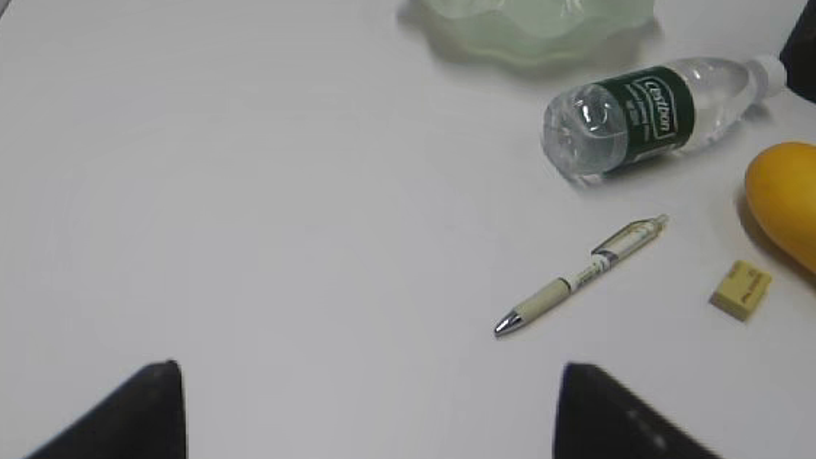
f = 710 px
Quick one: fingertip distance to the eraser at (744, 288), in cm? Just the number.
36.7
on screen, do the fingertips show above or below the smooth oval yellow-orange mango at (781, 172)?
below
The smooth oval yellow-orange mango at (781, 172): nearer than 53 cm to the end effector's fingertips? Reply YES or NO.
YES
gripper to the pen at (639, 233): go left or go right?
right
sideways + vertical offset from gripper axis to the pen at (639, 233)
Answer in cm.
right 17.4, down 9.4
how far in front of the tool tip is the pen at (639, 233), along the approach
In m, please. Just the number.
0.313
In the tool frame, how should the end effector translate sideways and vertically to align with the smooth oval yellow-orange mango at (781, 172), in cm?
right 25.3, down 5.4
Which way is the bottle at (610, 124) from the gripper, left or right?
right
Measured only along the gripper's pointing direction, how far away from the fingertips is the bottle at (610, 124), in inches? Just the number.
13.6
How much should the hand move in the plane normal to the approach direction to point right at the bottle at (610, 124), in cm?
right 15.9, down 3.2
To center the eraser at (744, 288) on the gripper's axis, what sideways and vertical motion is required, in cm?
right 22.0, down 11.1
